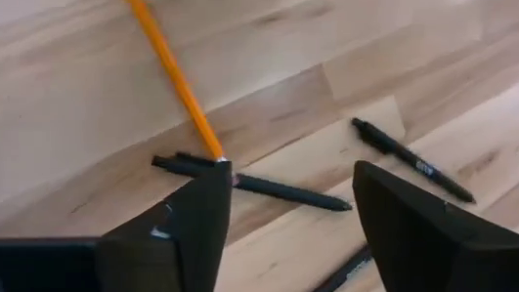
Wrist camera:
fingertip plane to the black pen at 378,140: 12 centimeters
L/R of the black pen at 378,140 w.r.t. gripper: right
